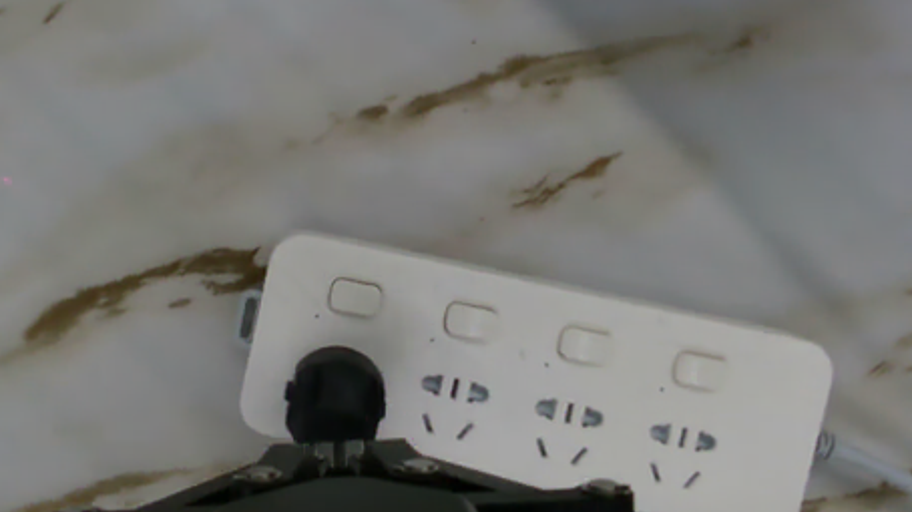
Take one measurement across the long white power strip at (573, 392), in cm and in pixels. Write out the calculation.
Real size ≈ 20.3 cm
Opposite edges: (255, 326), (813, 443)
Size in pixels = √((813 − 255)² + (443 − 326)²) = 570 px
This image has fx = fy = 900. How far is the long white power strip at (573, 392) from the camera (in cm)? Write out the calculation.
Depth = focal length × real size ÷ size in pixels = 900 × 20.3 ÷ 570 = 32.1 cm
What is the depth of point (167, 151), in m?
0.34
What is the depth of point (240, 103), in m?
0.34
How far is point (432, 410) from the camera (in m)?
0.32
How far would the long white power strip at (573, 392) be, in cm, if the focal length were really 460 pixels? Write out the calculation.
Depth = focal length × real size ÷ size in pixels = 460 × 20.3 ÷ 570 = 16.4 cm
